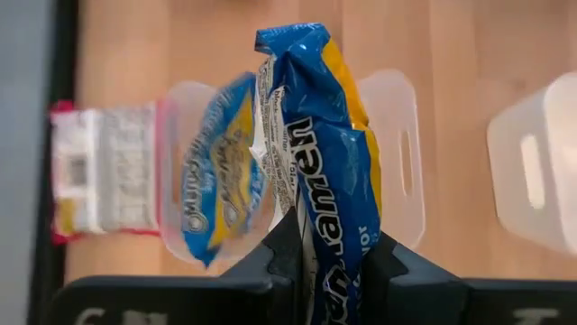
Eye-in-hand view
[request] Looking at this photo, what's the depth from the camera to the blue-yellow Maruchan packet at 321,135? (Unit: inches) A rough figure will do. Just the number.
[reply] 3
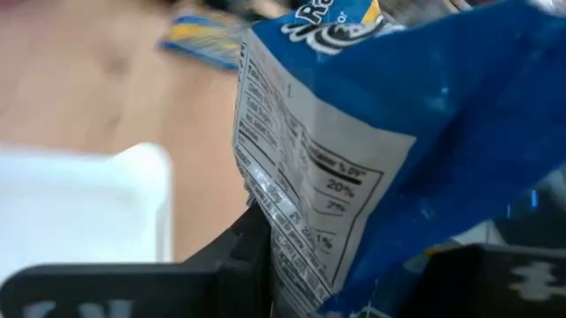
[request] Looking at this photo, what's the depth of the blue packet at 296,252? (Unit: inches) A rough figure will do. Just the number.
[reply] 3
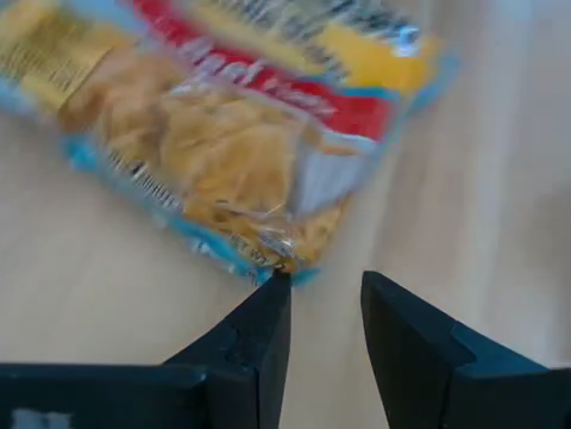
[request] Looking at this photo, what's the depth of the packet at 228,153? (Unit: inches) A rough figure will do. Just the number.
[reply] 4
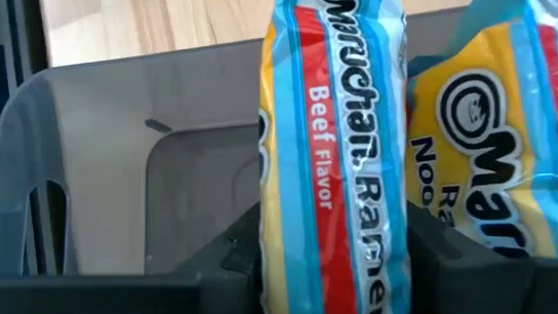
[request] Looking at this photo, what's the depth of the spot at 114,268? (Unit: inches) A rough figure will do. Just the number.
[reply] 7
